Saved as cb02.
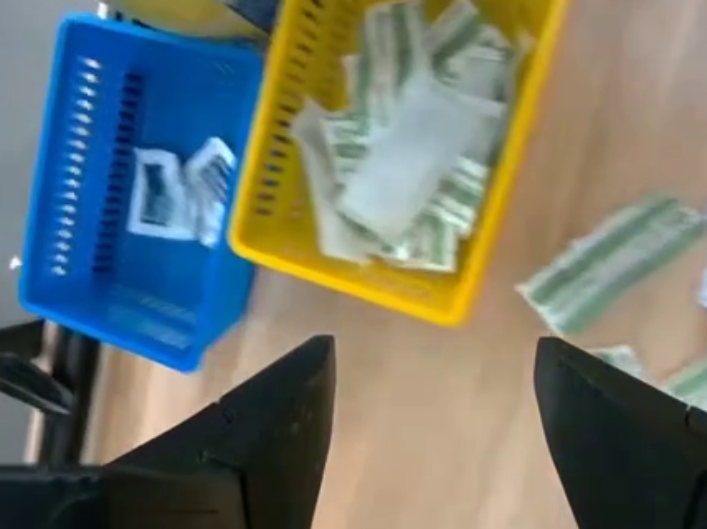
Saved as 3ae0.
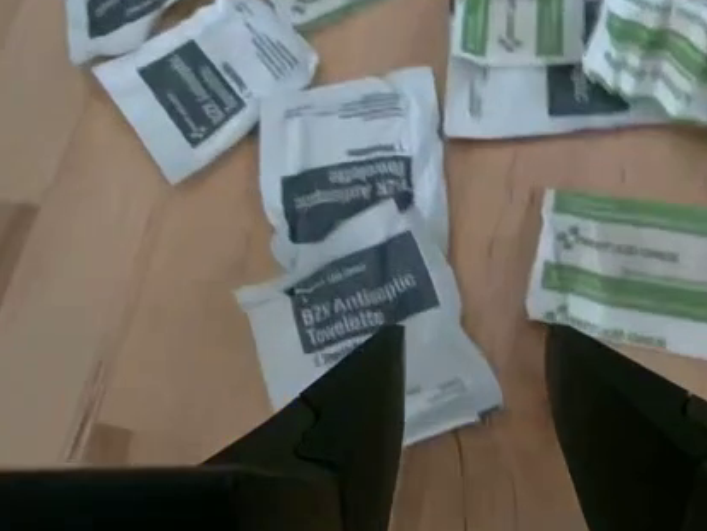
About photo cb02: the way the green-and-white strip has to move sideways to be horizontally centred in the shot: left.
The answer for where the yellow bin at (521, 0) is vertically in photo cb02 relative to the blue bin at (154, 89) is up.
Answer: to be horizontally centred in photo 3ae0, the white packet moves right.
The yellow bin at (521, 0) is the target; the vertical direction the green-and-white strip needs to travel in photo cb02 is up.
